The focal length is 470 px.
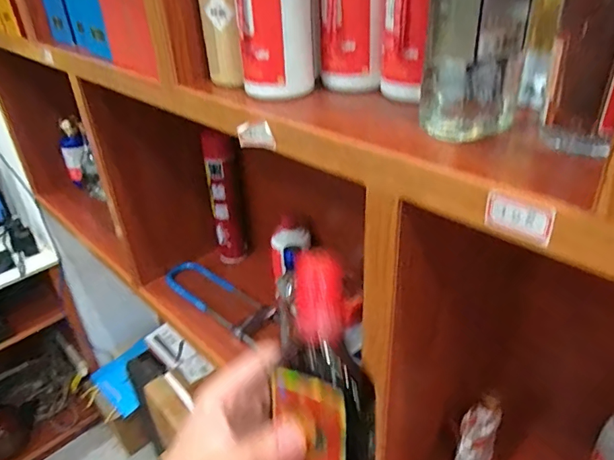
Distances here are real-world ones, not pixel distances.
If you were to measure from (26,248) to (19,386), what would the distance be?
2.770 feet

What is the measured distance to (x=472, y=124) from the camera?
15.20 inches

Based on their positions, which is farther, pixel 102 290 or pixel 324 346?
pixel 102 290

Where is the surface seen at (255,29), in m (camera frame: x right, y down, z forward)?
(-0.050, -0.194, 0.459)

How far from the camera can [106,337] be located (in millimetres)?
1782

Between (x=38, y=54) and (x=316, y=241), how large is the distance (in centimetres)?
60.4

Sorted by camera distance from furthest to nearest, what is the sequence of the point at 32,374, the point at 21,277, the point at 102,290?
the point at 32,374 > the point at 102,290 > the point at 21,277

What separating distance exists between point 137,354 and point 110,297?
0.235 metres

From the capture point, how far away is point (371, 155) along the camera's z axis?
1.243ft

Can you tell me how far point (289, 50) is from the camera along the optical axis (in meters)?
0.475

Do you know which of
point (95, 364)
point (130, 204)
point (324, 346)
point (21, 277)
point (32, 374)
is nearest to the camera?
point (324, 346)

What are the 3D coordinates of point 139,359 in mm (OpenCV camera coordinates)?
(-567, 439, 1607)

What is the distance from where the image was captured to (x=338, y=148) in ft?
1.313

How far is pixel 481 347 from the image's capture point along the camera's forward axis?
2.235 feet

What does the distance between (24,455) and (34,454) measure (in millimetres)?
33

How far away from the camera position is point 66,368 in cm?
209.6

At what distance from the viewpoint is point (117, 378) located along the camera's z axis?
179.3 cm

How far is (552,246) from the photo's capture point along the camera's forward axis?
0.296 meters

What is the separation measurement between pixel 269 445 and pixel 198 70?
1.452 ft

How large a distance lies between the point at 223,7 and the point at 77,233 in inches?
49.93

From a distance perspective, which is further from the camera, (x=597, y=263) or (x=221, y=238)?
(x=221, y=238)

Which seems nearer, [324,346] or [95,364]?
[324,346]

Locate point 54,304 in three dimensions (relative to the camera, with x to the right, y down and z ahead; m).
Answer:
(-0.870, 0.259, 1.638)
